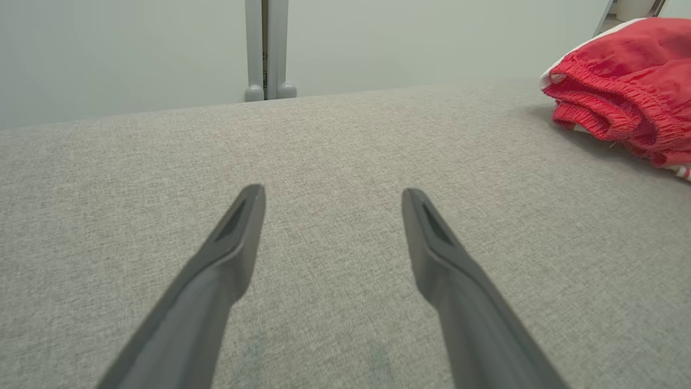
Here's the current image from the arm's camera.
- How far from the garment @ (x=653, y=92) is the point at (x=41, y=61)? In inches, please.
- Around 30.1 inches.
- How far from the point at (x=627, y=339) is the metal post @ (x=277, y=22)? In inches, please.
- Around 26.2 inches.
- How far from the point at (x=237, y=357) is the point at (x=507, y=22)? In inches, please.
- Around 40.0 inches.
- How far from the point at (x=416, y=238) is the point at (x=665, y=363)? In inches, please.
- Around 6.0 inches.
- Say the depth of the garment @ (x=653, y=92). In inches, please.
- Around 11.2 inches.
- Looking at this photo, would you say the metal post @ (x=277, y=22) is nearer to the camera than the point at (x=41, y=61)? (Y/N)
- N.
